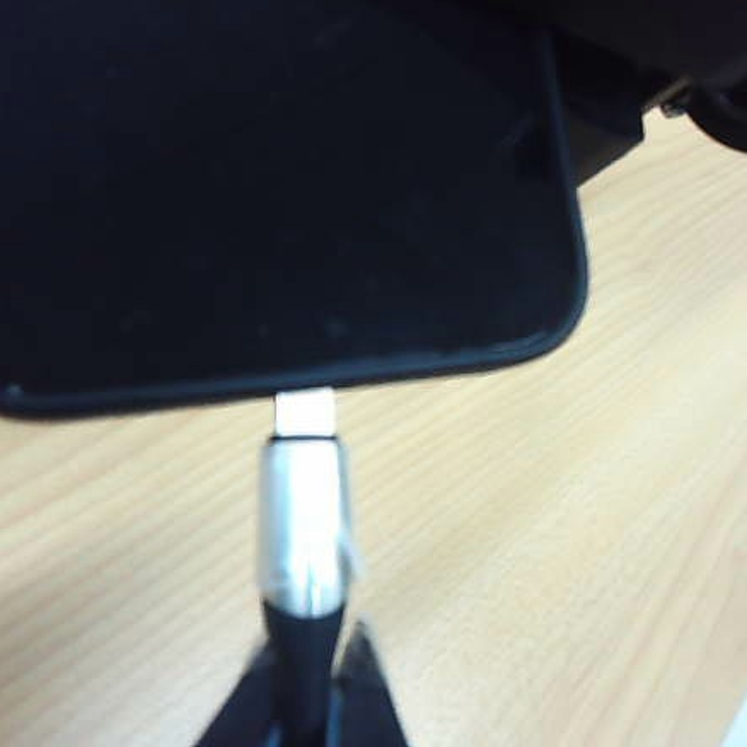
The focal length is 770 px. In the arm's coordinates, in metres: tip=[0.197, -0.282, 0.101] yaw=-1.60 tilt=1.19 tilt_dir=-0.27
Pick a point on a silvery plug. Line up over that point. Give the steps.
Silvery plug: at (307, 517)
Where the gripper would land: (132, 729)
Error right in the image ≈ -0.010 m (as if seen from straight overhead; perspective puts the point's pixel right of the landing spot)
Error up in the image ≈ 0.010 m
Image right, in the arm's axes = (cos(yaw), sin(yaw)) = (cos(-1.60), sin(-1.60)) = (-0.029, -1.000)
Image up, in the arm's axes = (-sin(yaw), cos(yaw)) = (1.000, -0.029)
Move = error right × image right + error up × image up = -0.010 × (-0.029, -1.000) + 0.010 × (1.000, -0.029) = (0.010, 0.010) m
Goal = tip + move = (0.197, -0.282) + (0.010, 0.010) = (0.207, -0.272) m
Distance to move = √(0.010² + 0.010²) = 0.014 m
Already lined up (within 0.02 m)? 0.014 < 0.02, so yes
